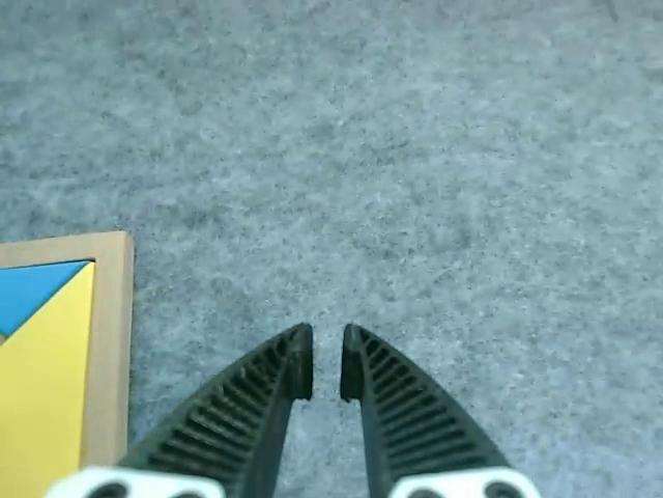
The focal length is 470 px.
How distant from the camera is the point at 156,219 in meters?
0.178

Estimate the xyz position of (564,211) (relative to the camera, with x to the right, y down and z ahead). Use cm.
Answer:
(8.6, -1.5, 18.2)

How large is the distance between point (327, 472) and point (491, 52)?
0.187 metres

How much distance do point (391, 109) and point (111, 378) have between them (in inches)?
5.78

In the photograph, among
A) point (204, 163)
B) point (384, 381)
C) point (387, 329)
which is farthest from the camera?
point (204, 163)

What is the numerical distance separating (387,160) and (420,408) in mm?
118

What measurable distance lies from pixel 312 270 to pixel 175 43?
0.413ft

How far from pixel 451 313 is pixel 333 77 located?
0.376 feet

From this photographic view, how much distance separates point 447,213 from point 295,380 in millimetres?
96

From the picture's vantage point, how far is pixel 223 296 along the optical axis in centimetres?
16.7

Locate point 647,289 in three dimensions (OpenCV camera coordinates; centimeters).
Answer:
(11.1, 1.5, 17.0)

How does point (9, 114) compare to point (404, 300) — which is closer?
point (404, 300)

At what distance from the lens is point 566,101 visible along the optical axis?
203 millimetres

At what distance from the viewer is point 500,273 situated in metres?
0.172

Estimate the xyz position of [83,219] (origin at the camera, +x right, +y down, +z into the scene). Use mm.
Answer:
(-98, -11, 178)

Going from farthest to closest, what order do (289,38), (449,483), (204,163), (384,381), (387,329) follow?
(289,38) → (204,163) → (387,329) → (384,381) → (449,483)

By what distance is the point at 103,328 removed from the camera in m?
0.154

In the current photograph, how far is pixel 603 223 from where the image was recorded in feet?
0.591

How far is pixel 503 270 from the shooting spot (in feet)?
0.565

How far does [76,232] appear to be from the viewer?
6.93 inches

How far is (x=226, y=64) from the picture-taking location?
0.680ft

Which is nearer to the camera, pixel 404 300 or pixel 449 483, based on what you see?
pixel 449 483

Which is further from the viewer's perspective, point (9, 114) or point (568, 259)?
point (9, 114)
